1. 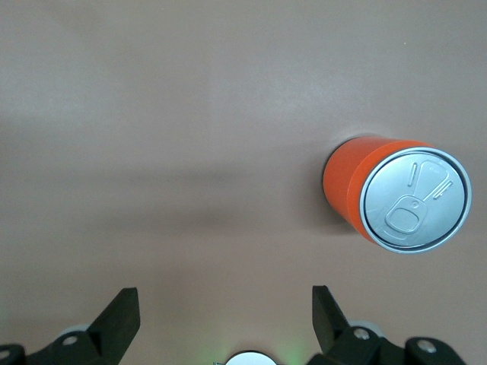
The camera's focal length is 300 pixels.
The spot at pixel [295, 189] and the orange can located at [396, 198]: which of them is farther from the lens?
spot at pixel [295, 189]
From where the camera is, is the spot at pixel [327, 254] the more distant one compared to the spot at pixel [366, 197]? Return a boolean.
True
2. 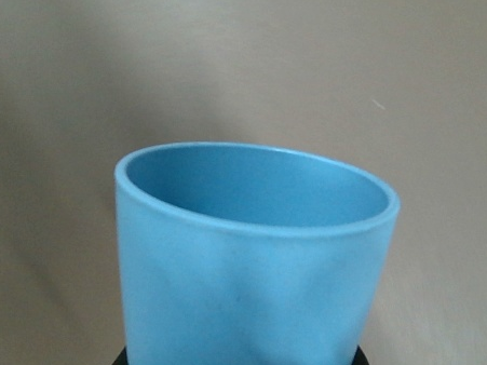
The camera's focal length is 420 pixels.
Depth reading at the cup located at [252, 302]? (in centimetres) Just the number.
9.8
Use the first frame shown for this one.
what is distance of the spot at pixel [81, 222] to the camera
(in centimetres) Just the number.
68.4
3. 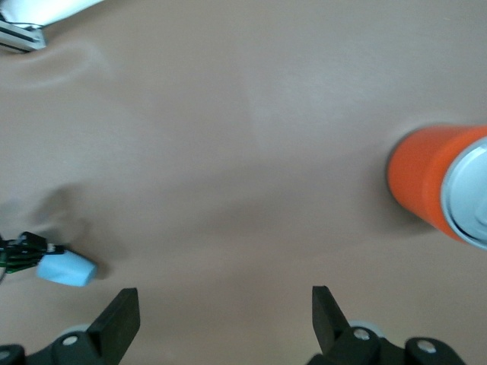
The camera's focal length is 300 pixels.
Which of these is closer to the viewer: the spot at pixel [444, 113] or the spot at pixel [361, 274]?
spot at pixel [444, 113]
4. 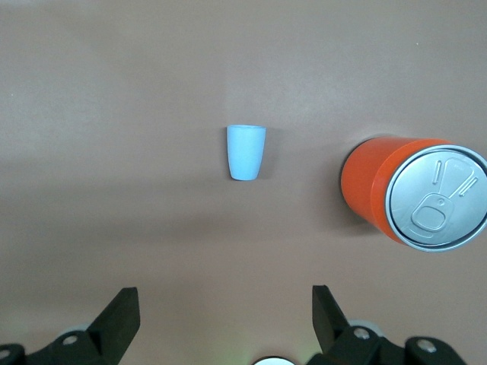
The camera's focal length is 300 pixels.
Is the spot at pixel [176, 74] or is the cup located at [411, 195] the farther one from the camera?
spot at pixel [176, 74]
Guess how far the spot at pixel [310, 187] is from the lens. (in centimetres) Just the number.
65.0
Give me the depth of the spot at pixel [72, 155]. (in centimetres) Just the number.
65.3
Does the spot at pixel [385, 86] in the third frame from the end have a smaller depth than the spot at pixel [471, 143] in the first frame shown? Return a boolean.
True
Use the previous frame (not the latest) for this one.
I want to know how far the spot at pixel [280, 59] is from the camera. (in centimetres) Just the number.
59.2
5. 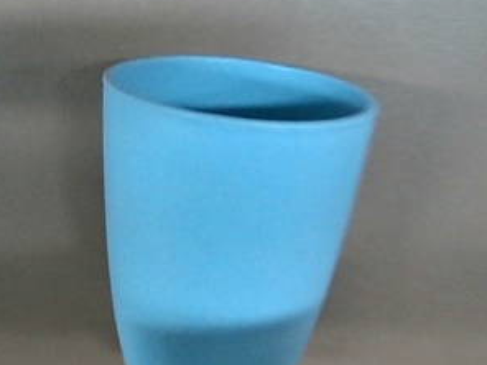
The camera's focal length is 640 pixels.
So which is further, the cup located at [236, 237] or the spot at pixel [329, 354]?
spot at pixel [329, 354]
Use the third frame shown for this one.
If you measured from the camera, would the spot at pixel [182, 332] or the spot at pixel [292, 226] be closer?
spot at pixel [292, 226]
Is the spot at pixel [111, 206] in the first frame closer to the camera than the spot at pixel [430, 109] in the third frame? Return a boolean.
False
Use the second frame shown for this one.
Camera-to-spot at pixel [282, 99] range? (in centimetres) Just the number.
30.1
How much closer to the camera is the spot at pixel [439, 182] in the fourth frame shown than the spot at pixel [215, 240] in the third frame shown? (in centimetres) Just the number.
24.9
